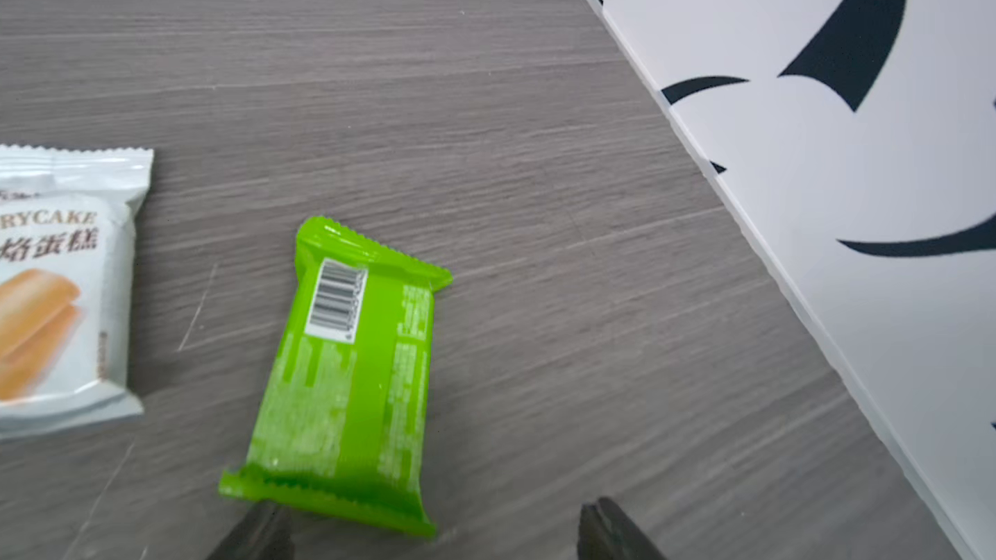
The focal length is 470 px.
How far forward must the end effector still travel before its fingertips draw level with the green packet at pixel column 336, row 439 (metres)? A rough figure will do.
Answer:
0.03m.
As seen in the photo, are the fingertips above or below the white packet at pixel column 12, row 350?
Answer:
Below.
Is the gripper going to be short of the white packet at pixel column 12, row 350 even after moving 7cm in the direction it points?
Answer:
No.
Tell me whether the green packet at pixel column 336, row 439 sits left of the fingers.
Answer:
Yes.
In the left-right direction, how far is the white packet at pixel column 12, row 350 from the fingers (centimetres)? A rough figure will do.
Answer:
Left 11cm.
